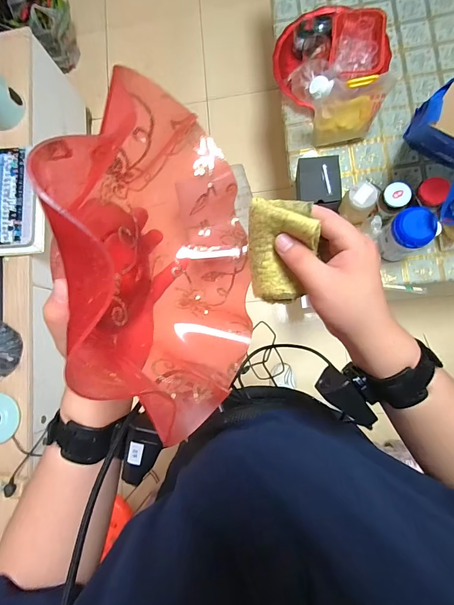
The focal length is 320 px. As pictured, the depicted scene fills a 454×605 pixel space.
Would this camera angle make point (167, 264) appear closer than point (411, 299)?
Yes

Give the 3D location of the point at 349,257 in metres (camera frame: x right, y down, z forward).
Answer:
(0.101, -0.037, 0.268)

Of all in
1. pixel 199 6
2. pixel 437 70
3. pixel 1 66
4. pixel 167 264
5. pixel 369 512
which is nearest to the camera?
pixel 369 512

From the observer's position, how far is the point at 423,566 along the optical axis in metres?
0.199

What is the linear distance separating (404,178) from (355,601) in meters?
1.138

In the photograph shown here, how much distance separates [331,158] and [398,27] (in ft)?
2.123

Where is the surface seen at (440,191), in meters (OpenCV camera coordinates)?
(0.562, -0.292, 0.855)

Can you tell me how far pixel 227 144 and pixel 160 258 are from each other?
1519 millimetres

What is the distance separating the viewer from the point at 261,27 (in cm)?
166.2

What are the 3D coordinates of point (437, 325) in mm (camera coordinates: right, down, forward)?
(971, 107, 1500)

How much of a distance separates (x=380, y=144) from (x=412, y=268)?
0.425m

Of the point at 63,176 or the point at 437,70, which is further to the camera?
the point at 437,70

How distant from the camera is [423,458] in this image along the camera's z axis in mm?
316

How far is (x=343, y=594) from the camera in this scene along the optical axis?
0.189 metres

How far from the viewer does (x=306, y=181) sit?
36.74 inches

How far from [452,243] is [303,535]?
3.180ft

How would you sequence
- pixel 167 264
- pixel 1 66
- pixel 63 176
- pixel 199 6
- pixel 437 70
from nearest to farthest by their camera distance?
pixel 63 176 → pixel 167 264 → pixel 437 70 → pixel 1 66 → pixel 199 6

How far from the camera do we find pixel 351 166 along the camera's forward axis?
1.064 metres

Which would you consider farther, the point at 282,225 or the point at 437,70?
the point at 437,70

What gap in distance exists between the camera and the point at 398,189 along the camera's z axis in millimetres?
868

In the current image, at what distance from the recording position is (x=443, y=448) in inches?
11.74

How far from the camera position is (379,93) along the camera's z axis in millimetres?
908

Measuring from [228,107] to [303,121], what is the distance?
0.757 m
